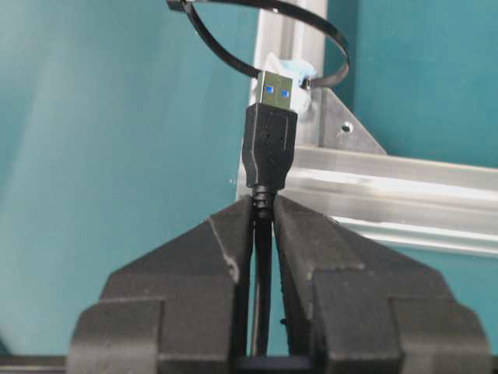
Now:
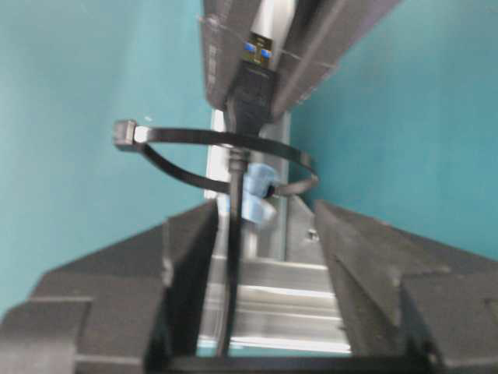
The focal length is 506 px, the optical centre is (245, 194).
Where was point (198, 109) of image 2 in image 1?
[246, 20]
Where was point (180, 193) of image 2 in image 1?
[229, 94]
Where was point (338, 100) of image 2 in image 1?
[381, 12]
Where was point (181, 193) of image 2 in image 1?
[230, 94]
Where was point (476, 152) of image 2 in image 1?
out of view
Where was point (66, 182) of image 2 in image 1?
[126, 83]
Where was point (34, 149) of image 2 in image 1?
[98, 54]
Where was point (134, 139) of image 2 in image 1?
[188, 0]
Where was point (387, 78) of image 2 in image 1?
out of view
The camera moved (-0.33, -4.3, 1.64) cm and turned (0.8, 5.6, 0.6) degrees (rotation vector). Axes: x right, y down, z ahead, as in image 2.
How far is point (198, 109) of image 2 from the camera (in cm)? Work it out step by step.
Match in image 1: (246, 20)
Lens distortion: small
Corrected for the turn = (246, 20) rotated by (-0.8, -5.6, -0.6) degrees = (195, 27)
Parallax in y = 27 - 109 = -82 px
Pixels from centre = 27 - 194 = -167 px
Depth = (focal length * move down - pixels from centre * move ahead) / parallax = (506 * (-4.3) - (-167) * 1.64) / (-82) = (-2175.8 - (-273.88)) / (-82) = -1901.92 / (-82) = 23.2 cm
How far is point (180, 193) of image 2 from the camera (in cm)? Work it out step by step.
Match in image 1: (229, 94)
Lens distortion: small
Corrected for the turn = (229, 94) rotated by (-0.8, -5.6, -0.6) degrees = (178, 101)
Parallax in y = 101 - 193 = -92 px
Pixels from centre = 101 - 194 = -93 px
Depth = (focal length * move down - pixels from centre * move ahead) / parallax = (506 * (-4.3) - (-93) * 1.64) / (-92) = (-2175.8 - (-152.52)) / (-92) = -2023.28 / (-92) = 22.0 cm
